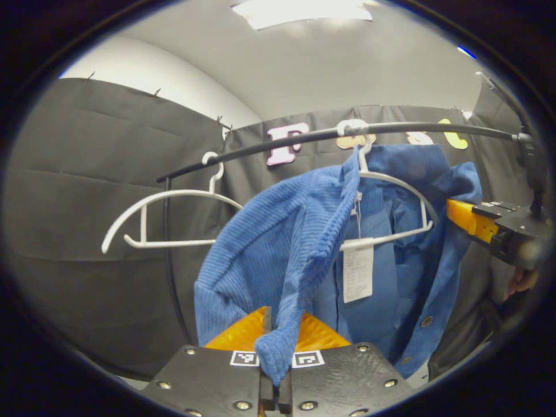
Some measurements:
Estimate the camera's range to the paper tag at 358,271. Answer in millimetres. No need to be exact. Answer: 200 mm or so.
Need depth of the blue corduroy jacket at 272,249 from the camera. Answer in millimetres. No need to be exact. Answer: The blue corduroy jacket at 272,249 sits about 167 mm away.
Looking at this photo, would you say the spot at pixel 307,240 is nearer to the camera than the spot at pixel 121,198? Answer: yep
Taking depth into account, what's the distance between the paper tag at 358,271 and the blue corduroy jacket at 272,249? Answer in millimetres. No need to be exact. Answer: It comes to 117 mm.
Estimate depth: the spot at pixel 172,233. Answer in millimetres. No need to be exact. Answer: Depth: 837 mm.
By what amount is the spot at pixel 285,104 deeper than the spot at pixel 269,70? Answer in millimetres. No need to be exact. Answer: My estimate is 712 mm.
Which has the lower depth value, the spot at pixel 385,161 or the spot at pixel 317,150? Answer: Going with the spot at pixel 385,161.
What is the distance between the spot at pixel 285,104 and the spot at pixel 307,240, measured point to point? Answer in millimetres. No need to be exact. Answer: Close to 2942 mm.
